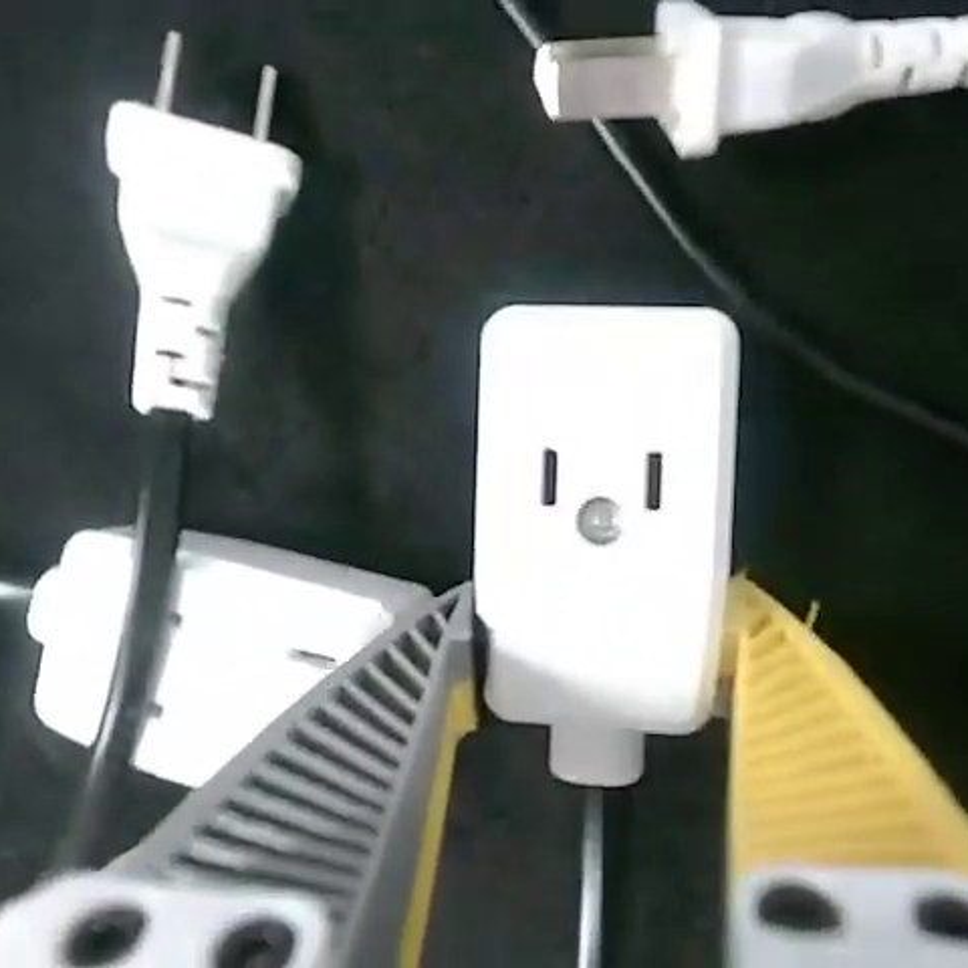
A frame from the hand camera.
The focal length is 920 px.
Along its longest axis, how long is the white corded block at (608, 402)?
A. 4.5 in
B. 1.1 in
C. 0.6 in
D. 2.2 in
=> D
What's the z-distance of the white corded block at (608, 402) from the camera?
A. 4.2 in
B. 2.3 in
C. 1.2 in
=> A
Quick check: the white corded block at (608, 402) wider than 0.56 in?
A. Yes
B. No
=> A
